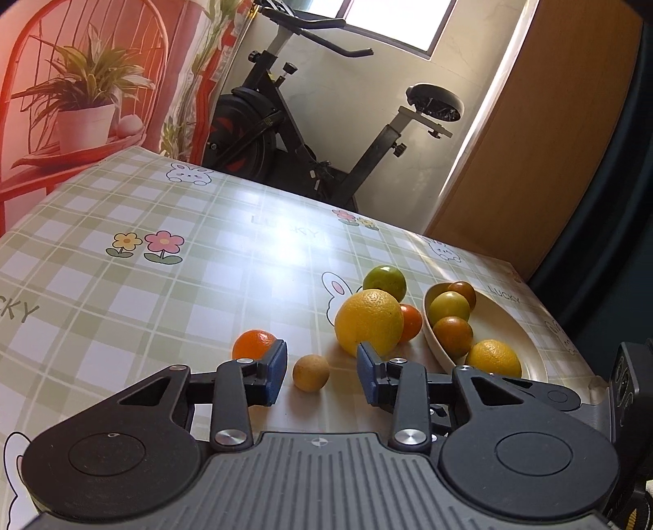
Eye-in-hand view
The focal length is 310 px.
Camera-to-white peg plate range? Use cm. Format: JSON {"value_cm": null}
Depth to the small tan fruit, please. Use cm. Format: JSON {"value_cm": 19.3}
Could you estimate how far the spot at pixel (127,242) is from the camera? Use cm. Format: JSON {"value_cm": 24.5}
